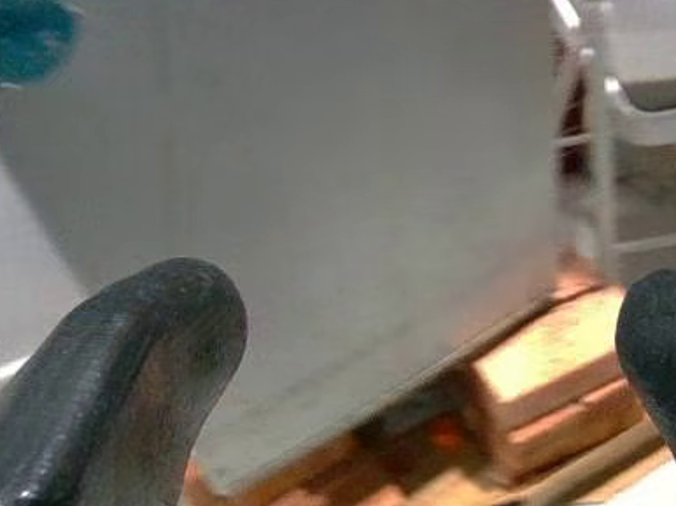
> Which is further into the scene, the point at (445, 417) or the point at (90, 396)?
the point at (445, 417)
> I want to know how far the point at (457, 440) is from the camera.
92.6 cm
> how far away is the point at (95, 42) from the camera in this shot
42.3 cm
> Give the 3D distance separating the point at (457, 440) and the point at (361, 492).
15.8 cm
